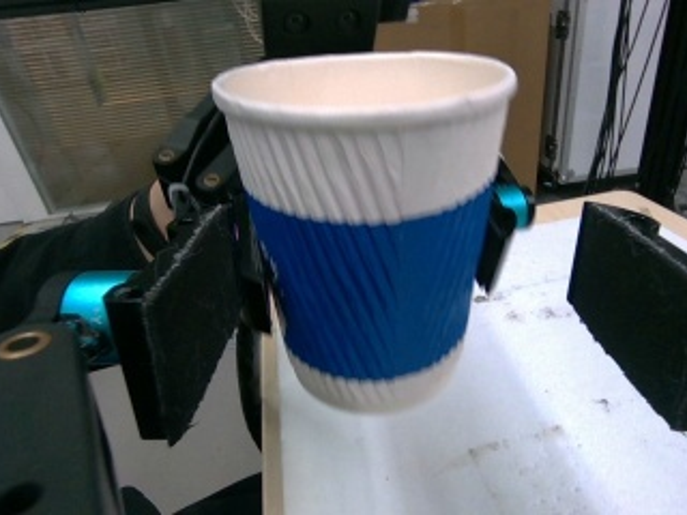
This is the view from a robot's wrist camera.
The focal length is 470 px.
Is the camera more than 20 cm away from the spot at pixel column 252, row 136?
No.

Point to the cup.
column 370, row 226

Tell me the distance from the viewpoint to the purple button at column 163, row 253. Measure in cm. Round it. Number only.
Not in frame.

How far away does the spot at pixel column 140, row 71 sit from the point where this was shot? Measure in cm. Round it. Number only.
224

